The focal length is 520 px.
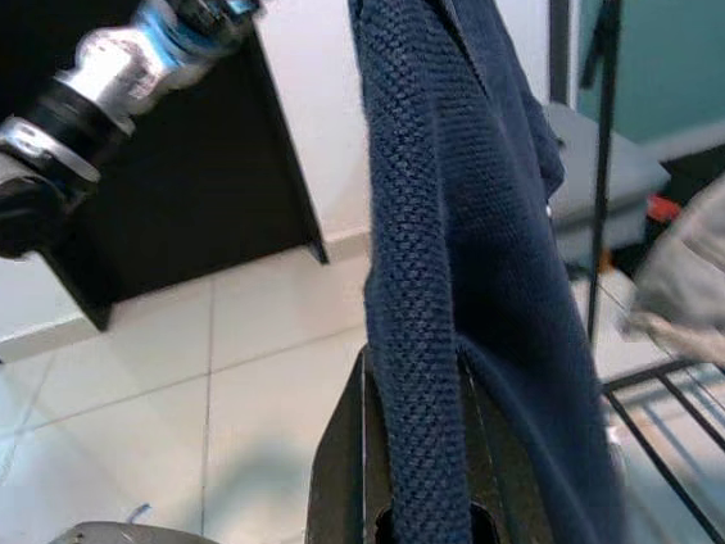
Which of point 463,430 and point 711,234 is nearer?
point 463,430

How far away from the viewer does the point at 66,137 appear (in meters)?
0.35

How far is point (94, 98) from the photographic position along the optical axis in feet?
1.16

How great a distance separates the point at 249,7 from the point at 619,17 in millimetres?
468

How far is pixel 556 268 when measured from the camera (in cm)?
10.4

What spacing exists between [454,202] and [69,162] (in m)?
0.35

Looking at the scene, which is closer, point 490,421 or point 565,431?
point 490,421

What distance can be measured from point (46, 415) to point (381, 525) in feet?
4.76

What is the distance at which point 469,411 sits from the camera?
0.08 m

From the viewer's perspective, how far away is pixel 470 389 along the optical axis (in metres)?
0.08

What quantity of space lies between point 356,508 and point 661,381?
3.333ft

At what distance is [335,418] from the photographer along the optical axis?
7.8 centimetres

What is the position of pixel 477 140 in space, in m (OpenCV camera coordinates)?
(0.019, -0.022, 0.084)

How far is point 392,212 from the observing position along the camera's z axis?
6.7 cm

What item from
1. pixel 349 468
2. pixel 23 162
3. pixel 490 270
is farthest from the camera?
pixel 23 162

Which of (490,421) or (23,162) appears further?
(23,162)

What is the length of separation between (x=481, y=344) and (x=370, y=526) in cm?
4.8

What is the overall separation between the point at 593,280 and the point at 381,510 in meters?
0.76

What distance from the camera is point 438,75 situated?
7.4cm

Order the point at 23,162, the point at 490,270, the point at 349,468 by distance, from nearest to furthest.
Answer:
1. the point at 349,468
2. the point at 490,270
3. the point at 23,162

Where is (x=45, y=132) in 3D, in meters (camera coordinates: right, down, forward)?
(-0.214, -0.094, 0.347)

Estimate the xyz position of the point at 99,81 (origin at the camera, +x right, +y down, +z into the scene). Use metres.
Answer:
(-0.183, -0.132, 0.356)

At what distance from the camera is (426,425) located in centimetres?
6.5
